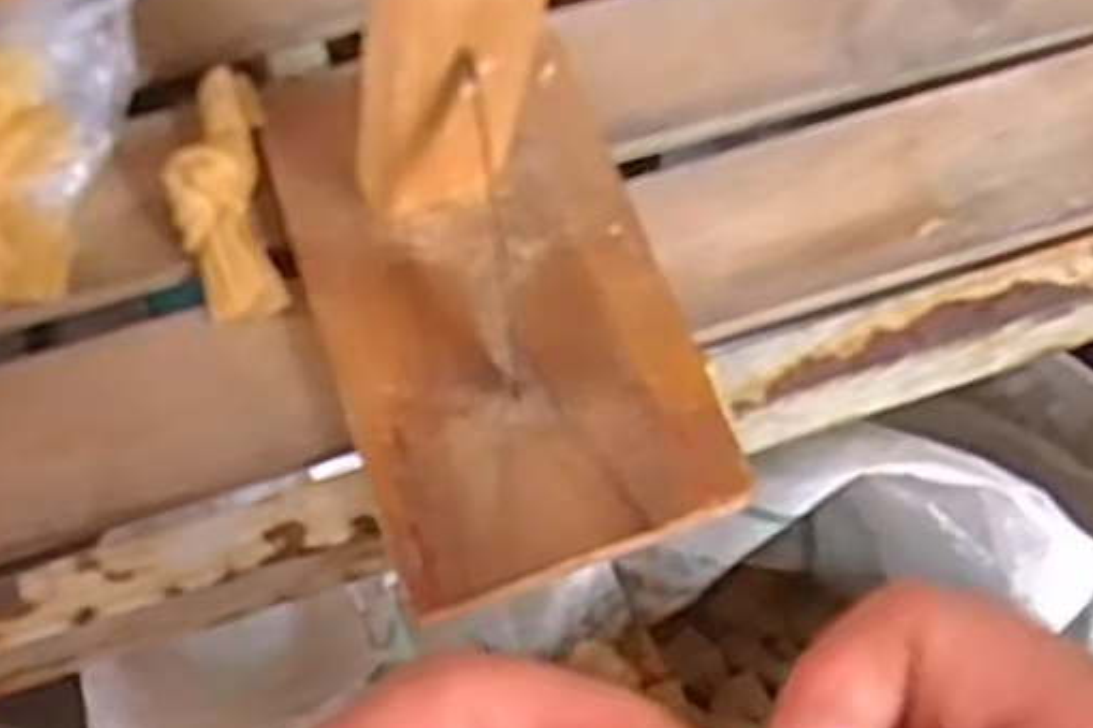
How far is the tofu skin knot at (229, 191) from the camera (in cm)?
43.7
